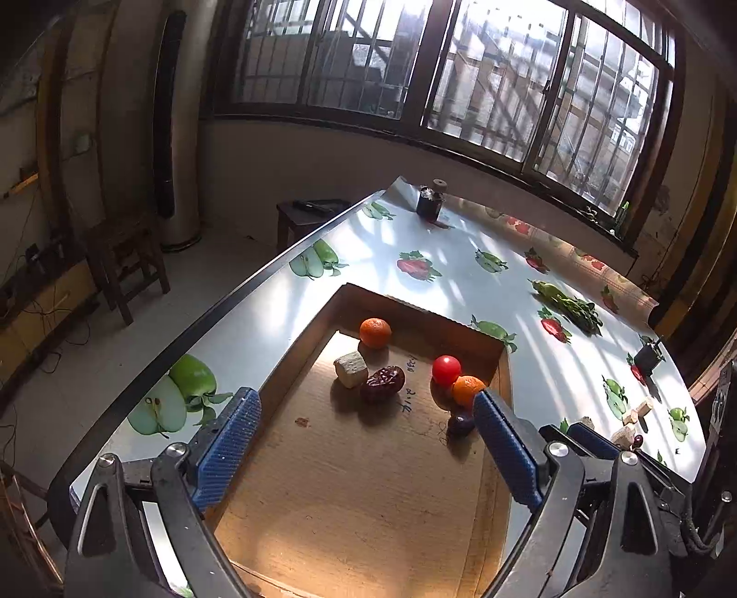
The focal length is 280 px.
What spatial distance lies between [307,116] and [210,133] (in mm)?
674

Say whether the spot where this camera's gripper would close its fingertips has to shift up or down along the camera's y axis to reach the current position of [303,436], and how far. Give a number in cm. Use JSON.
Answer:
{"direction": "down", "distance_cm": 6.7}

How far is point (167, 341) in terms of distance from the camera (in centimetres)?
104.3

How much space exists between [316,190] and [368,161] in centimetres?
33.5

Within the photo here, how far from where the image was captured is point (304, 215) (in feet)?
3.724

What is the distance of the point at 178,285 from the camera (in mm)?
1314

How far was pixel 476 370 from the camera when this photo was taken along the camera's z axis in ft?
0.987

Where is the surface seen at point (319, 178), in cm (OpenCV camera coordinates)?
(-24.8, -68.8, 135.0)

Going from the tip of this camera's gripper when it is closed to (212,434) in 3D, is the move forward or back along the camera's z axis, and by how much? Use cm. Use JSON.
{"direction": "back", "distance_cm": 5.4}

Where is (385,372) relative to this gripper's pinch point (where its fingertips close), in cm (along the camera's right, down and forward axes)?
(1.6, 2.1, 11.7)

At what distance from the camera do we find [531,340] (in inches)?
14.52

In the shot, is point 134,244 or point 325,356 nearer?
point 325,356

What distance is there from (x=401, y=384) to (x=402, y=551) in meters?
0.147

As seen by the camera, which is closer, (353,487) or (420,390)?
(353,487)

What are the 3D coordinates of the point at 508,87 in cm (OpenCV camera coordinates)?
(67.0, -106.1, 90.8)

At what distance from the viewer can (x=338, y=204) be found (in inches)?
49.81

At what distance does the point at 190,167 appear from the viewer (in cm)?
132.4

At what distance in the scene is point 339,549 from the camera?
0.145m

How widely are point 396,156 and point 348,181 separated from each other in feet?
0.904

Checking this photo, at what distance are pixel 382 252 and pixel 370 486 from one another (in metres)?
0.361

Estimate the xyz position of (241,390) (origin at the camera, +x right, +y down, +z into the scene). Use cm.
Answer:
(-5.1, 3.2, 10.3)

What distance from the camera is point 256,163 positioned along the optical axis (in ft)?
4.565

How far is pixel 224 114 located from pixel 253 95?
25.1 cm

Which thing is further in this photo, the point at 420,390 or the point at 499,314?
the point at 499,314

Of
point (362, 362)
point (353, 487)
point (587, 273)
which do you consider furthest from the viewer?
point (587, 273)

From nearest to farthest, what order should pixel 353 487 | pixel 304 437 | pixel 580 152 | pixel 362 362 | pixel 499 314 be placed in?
pixel 353 487, pixel 304 437, pixel 362 362, pixel 499 314, pixel 580 152

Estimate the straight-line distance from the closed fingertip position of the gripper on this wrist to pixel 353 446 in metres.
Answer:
0.111
